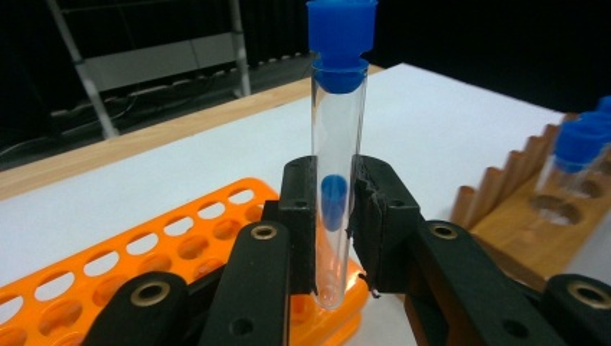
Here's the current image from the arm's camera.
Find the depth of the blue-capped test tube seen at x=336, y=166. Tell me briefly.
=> The camera is 7.9 centimetres from the blue-capped test tube seen at x=336, y=166.
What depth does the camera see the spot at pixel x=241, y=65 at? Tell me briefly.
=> Looks like 174.0 centimetres.
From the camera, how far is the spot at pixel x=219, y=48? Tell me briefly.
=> Around 170.5 centimetres.
